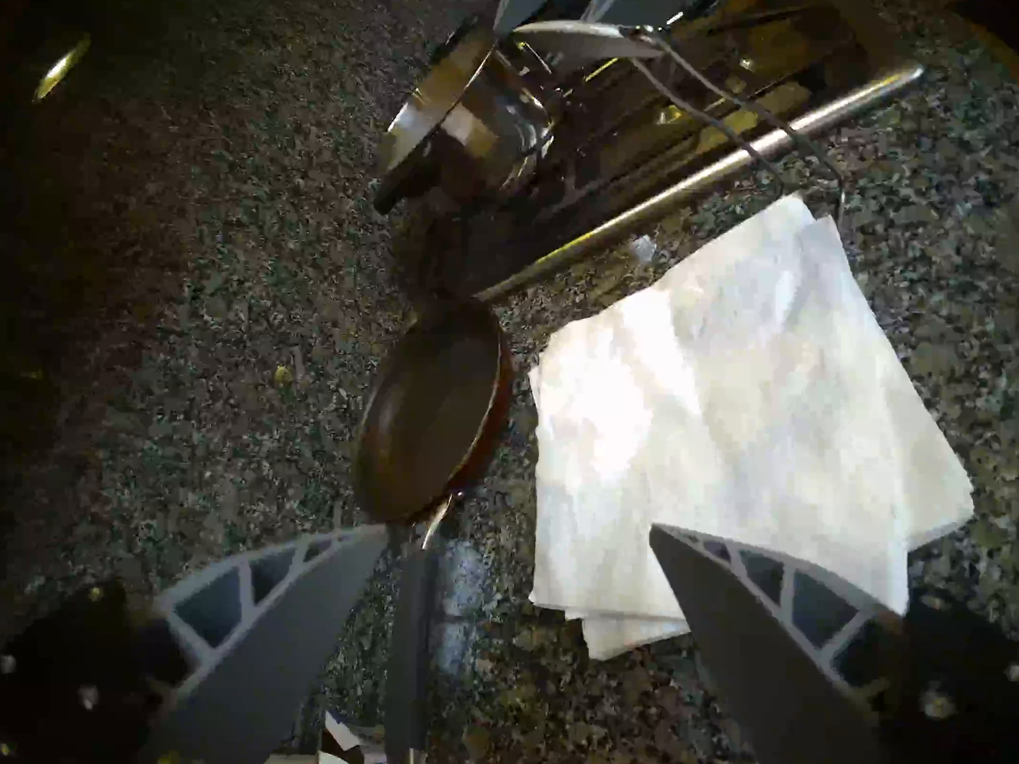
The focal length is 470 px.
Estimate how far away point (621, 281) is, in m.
0.349
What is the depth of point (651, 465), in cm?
21.7
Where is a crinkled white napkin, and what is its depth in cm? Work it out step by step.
Pixel: (720, 404)
Edge pixels: (534, 569), (905, 371)
Size in pixels = sqrt((905 - 534)**2 + (569 - 371)**2) = 421 px
True size ~ 18.6 cm
Distance = focal length * true size / size in pixels = 470 * 18.6 / 421 = 20.8 cm
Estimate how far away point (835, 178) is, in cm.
25.1
